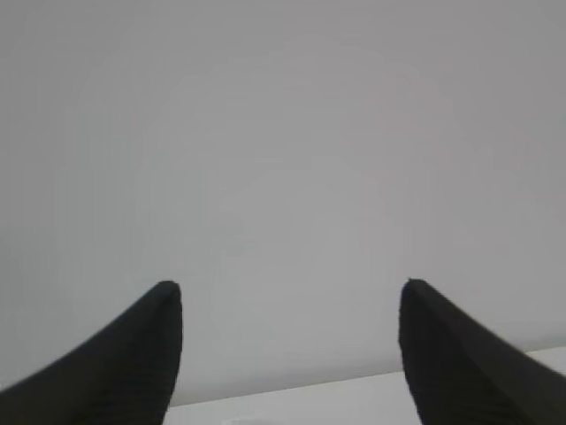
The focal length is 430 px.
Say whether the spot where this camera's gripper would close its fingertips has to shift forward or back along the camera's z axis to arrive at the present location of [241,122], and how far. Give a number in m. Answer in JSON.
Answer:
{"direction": "forward", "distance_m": 0.282}

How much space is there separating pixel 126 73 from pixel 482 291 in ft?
1.46

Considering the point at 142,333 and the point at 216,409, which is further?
the point at 216,409

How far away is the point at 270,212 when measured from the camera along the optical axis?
0.43m

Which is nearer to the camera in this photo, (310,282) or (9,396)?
(9,396)

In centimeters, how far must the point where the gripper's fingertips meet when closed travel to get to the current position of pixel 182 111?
30.7

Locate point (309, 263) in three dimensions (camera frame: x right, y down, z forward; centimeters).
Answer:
(2.8, 6.9, 46.0)

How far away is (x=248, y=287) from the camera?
0.46 m

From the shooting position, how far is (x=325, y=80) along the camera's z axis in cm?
40.4

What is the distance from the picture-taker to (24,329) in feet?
1.40

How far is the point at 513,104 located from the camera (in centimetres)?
43.9

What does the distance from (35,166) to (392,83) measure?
331mm

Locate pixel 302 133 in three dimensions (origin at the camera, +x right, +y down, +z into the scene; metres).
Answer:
(0.018, -0.062, 0.415)

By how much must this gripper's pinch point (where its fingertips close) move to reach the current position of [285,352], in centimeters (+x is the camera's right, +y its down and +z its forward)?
(0.0, 14.1, 36.8)

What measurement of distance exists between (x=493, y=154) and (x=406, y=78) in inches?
5.02

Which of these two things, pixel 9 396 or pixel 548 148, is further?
pixel 548 148

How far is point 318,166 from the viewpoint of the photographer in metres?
0.43

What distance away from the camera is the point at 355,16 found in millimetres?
394

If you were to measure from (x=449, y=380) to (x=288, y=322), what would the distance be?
1.320 feet

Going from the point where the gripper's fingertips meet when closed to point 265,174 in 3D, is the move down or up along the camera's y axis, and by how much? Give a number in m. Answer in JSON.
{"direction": "up", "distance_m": 0.054}

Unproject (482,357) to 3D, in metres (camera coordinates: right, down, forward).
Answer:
(0.036, 0.029, 0.080)

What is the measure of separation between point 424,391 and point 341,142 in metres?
0.34

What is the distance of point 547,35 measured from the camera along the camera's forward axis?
42.7 centimetres

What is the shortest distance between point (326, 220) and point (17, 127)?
11.55 inches

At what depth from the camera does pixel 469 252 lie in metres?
0.49
